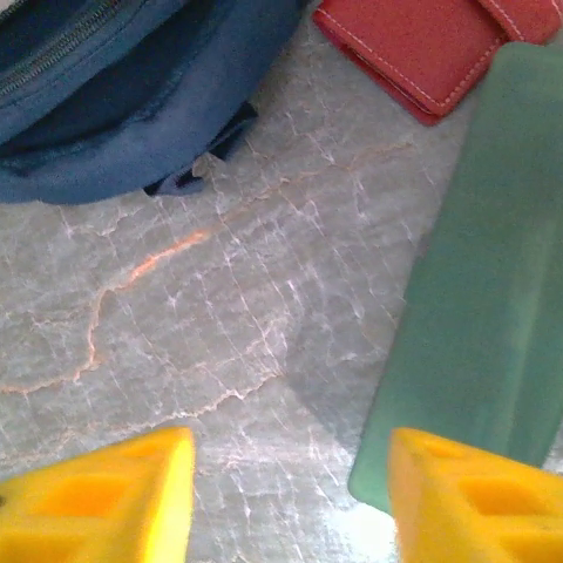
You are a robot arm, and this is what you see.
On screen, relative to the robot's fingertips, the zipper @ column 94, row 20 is higher.
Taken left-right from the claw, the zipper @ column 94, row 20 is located 0.07 m left.
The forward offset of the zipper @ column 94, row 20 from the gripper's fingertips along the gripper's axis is 0.13 m.
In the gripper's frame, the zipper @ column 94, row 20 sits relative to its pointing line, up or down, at 0.08 m up.
